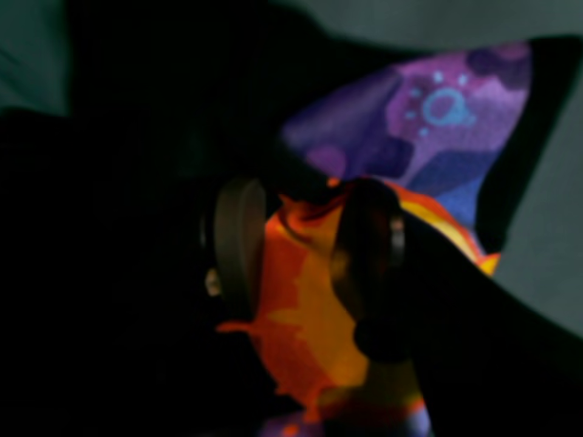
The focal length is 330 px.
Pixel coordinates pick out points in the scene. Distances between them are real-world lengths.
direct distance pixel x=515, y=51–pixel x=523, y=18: 1.6 centimetres
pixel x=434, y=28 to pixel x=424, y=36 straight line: 0.4 centimetres
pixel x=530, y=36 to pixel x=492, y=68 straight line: 1.7 centimetres
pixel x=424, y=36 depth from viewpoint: 11.3 centimetres
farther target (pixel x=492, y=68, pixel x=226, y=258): pixel x=492, y=68
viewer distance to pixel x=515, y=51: 10.7 centimetres
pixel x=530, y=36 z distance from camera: 10.8 centimetres
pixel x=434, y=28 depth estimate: 11.3 centimetres
